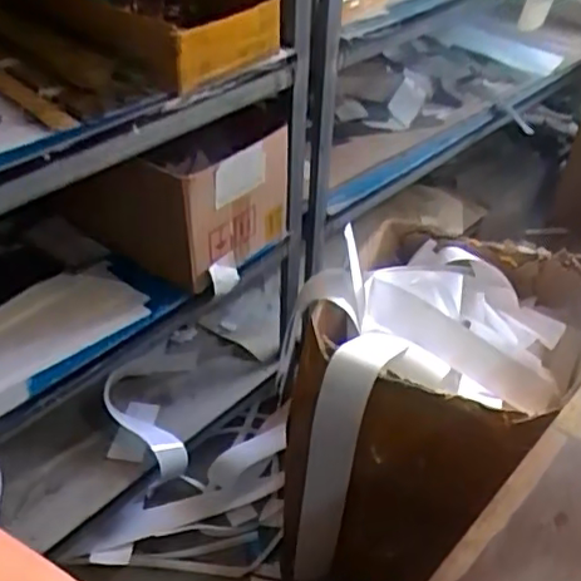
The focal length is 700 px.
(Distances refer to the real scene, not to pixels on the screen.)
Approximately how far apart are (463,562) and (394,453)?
61.3 cm

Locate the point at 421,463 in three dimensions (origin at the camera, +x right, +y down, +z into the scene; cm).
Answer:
(22.4, 29.6, 115.6)

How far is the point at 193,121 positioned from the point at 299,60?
0.965 feet

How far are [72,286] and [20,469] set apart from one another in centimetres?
53.6

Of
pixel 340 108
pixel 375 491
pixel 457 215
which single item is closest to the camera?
pixel 375 491

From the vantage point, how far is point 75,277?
1.291m

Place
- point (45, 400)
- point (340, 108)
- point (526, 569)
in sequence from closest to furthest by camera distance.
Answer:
point (526, 569), point (45, 400), point (340, 108)

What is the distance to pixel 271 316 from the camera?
6.403ft

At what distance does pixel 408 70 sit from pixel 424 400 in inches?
59.20

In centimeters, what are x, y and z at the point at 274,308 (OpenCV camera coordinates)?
(-3.9, 5.6, 195.1)

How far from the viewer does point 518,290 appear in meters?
1.485

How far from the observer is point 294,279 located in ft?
5.688

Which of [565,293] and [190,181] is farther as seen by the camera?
[565,293]

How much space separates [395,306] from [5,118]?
681 mm

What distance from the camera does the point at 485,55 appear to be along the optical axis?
221.5cm

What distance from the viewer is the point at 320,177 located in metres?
1.689

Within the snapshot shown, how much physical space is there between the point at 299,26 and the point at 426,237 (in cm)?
47.5

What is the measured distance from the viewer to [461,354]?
48.33 inches

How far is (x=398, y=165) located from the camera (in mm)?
1969

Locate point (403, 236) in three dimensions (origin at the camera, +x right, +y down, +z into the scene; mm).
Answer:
(251, -112, 1563)

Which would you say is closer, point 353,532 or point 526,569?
point 526,569

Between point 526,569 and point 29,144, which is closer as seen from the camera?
point 526,569

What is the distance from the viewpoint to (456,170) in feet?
9.227
